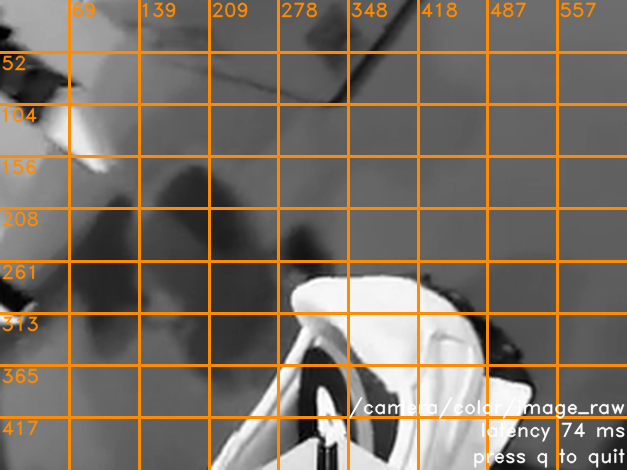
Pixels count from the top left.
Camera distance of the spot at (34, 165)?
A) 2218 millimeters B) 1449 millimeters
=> B
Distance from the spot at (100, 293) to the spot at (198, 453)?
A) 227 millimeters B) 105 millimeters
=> A
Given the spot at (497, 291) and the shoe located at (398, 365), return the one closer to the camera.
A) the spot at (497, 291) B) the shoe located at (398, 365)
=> B
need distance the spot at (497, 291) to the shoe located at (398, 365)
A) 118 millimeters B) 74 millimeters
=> A
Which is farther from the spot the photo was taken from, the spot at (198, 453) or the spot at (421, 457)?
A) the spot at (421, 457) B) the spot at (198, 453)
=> B
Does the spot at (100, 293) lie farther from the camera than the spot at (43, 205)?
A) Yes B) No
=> B
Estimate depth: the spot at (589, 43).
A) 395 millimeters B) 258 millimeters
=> B
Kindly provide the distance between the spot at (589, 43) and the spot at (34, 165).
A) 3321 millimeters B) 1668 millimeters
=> B
